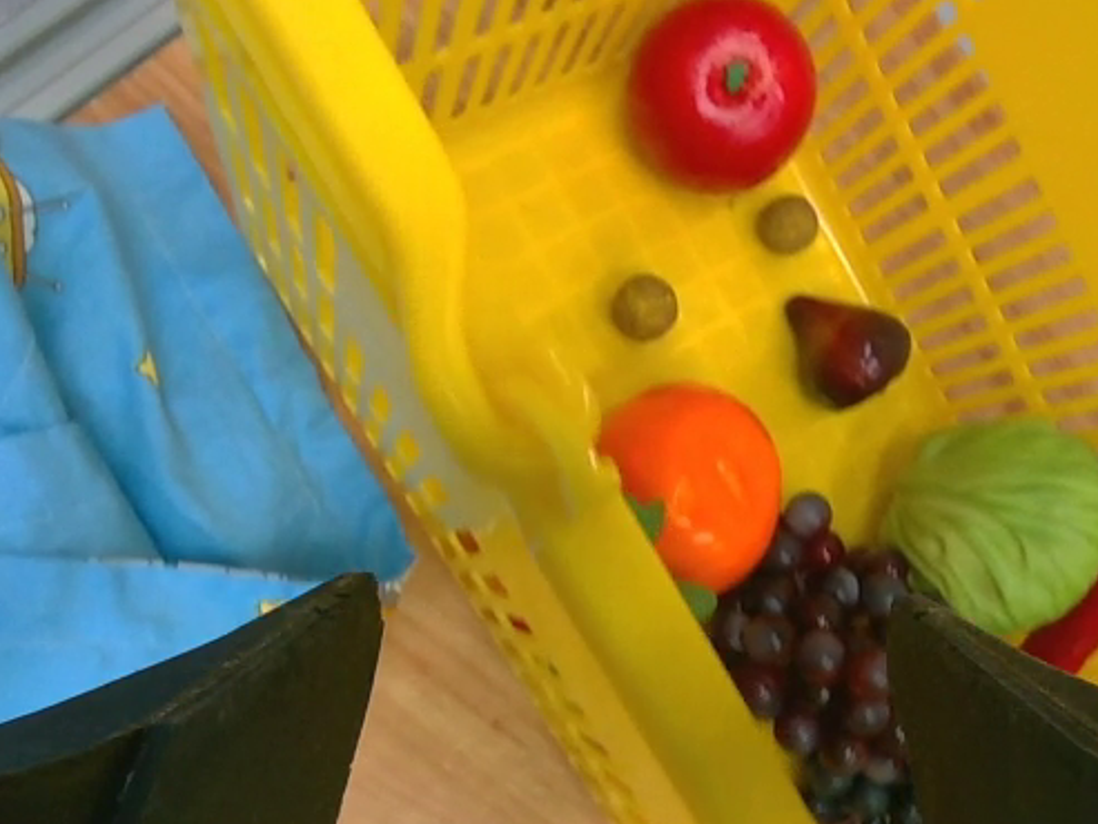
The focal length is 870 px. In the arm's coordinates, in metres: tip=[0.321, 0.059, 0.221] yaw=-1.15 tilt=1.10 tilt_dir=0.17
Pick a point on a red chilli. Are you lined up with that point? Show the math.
Red chilli: at (1061, 642)
Spot straight below the gripper: (628, 608)
Error right in the image ≈ 0.303 m
Error up in the image ≈ 0.000 m
Image right, in the arm's axes = (cos(yaw), sin(yaw)) = (cos(-1.15), sin(-1.15)) = (0.408, -0.913)
Image up, in the arm's axes = (-sin(yaw), cos(yaw)) = (0.913, 0.408)
Move = error right · image right + error up · image up = 0.303 · (0.408, -0.913) + 0.000 · (0.913, 0.408) = (0.124, -0.277) m
Target = tip + move = (0.321, 0.059) + (0.124, -0.277) = (0.445, -0.218) m
Distance to move = √(0.124² + (-0.277)²) = 0.303 m
Lined up (within 0.02 m)? 0.303 ≥ 0.02, so no
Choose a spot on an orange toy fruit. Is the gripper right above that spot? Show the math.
Orange toy fruit: at (691, 448)
Spot straight below the gripper: (628, 608)
Error right in the image ≈ 0.089 m
Error up in the image ≈ 0.067 m
Image right, in the arm's axes = (cos(yaw), sin(yaw)) = (cos(-1.15), sin(-1.15)) = (0.408, -0.913)
Image up, in the arm's axes = (-sin(yaw), cos(yaw)) = (0.913, 0.408)
Move = error right · image right + error up · image up = 0.089 · (0.408, -0.913) + 0.067 · (0.913, 0.408) = (0.097, -0.054) m
Target = tip + move = (0.321, 0.059) + (0.097, -0.054) = (0.418, 0.005) m
Distance to move = √(0.097² + (-0.054)²) = 0.111 m
Lined up (within 0.02 m)? 0.111 ≥ 0.02, so no
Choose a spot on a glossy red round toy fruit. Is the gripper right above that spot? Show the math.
Glossy red round toy fruit: at (720, 79)
Spot straight below the gripper: (628, 608)
Error right in the image ≈ 0.095 m
Error up in the image ≈ 0.214 m
Image right, in the arm's axes = (cos(yaw), sin(yaw)) = (cos(-1.15), sin(-1.15)) = (0.408, -0.913)
Image up, in the arm's axes = (-sin(yaw), cos(yaw)) = (0.913, 0.408)
Move = error right · image right + error up · image up = 0.095 · (0.408, -0.913) + 0.214 · (0.913, 0.408) = (0.234, 0.001) m
Target = tip + move = (0.321, 0.059) + (0.234, 0.001) = (0.555, 0.060) m
Distance to move = √(0.234² + 0.001²) = 0.234 m
Lined up (within 0.02 m)? 0.234 ≥ 0.02, so no
